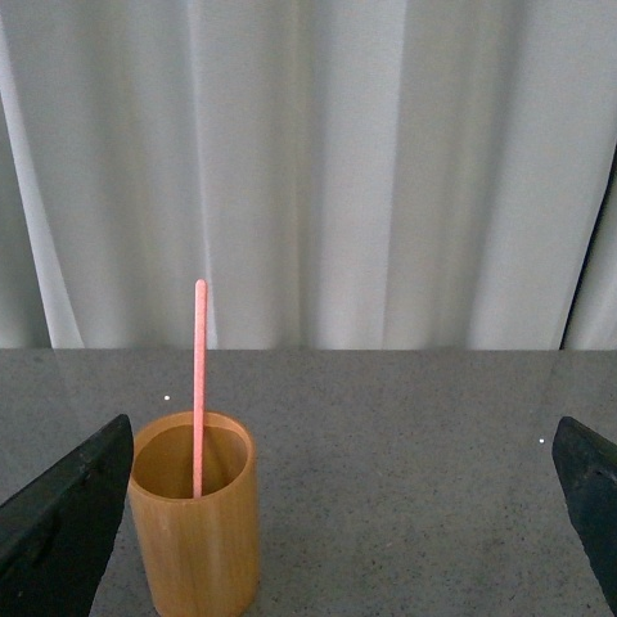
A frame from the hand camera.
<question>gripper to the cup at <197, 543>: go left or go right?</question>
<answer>Left.</answer>
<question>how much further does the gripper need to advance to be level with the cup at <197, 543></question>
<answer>Roughly 0.118 meters.</answer>
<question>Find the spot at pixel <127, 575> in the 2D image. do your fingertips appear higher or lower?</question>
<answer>Higher.</answer>
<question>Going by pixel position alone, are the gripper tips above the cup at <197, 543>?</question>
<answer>Yes.</answer>
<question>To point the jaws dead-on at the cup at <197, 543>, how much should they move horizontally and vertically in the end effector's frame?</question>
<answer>Left by 0.063 meters; down by 0.199 meters.</answer>
